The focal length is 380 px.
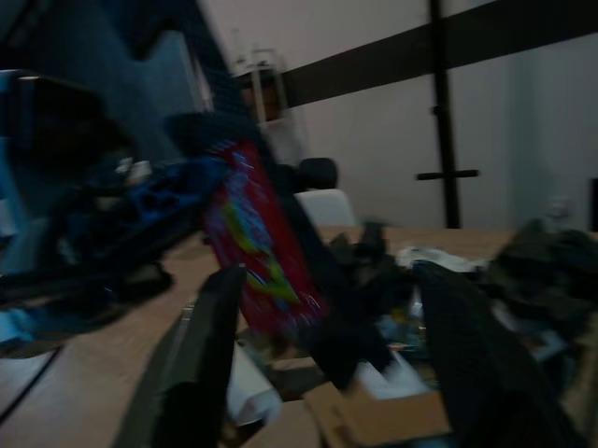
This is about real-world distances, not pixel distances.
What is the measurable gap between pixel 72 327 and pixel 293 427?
0.503ft

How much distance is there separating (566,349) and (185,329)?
0.938 feet

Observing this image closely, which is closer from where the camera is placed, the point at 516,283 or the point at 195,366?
the point at 195,366

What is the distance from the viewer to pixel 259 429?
10.14 inches

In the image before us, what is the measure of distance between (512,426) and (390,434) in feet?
0.541

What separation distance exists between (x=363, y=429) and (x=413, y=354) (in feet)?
0.300

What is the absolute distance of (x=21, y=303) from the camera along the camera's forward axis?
5.13 inches

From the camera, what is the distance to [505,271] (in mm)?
306

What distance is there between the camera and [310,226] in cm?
14.8

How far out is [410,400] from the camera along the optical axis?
0.750 feet

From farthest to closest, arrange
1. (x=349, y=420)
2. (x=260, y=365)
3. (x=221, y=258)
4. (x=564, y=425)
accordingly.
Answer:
(x=260, y=365), (x=349, y=420), (x=221, y=258), (x=564, y=425)

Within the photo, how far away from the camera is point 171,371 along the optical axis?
0.067 metres

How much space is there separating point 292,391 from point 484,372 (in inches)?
9.61

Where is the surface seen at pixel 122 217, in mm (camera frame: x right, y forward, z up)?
(-70, 147, 0)

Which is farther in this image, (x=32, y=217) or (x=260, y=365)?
(x=260, y=365)

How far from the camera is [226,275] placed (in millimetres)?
96

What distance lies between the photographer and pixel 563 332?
26.2 centimetres

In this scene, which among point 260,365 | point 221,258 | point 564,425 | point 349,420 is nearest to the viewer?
point 564,425

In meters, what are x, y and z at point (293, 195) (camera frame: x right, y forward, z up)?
(-0.002, 0.147, 0.008)

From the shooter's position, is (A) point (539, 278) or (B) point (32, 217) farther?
(A) point (539, 278)

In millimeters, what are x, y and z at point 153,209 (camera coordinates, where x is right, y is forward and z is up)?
(-57, 145, 3)

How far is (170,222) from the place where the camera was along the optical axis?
0.483ft

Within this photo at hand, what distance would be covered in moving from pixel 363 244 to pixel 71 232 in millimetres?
257
